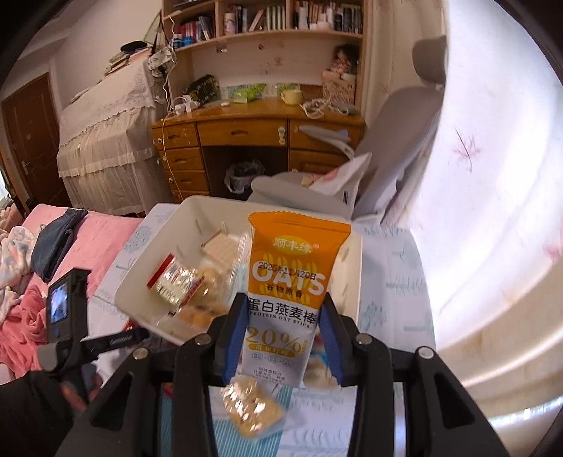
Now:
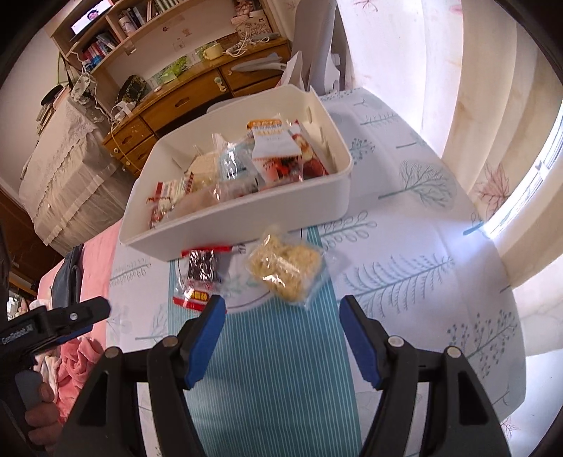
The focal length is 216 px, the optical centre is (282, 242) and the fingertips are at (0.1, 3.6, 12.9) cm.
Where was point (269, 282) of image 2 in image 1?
[231, 416]
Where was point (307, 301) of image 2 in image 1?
[256, 440]
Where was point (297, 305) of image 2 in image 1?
[247, 440]
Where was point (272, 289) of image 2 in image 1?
[232, 421]
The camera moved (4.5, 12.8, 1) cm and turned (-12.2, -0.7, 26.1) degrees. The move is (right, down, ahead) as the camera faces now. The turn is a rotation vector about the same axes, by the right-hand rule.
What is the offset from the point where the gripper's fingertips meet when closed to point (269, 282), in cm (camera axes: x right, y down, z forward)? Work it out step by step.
In image 1: (231, 416)
Lens distortion: too large to triangulate
Estimated depth: about 22.1 cm
Right of the camera = (x - centre x) * depth / focal length = (269 - 282) * 22.1 / 216 = -1.3 cm
Down from the camera = (y - centre y) * depth / focal length = (282 - 242) * 22.1 / 216 = 4.1 cm
From the fingertips = (right, down, depth) - fingertips = (-1.3, 4.1, 22.1) - (0.1, 3.6, 12.9) = (-1.4, 0.5, 9.2) cm
Is that point where the fingertips would close? no
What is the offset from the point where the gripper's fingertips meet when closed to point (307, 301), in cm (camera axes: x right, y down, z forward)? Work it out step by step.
In image 1: (256, 440)
Lens distortion: too large to triangulate
Estimated depth: about 21.0 cm
Right of the camera: about 2.5 cm
Down from the camera: about 6.0 cm
From the fingertips = (right, down, depth) - fingertips = (2.5, 6.0, 21.0) - (0.1, 3.6, 12.9) = (2.4, 2.4, 8.1) cm
Is that point where the fingertips would close? no
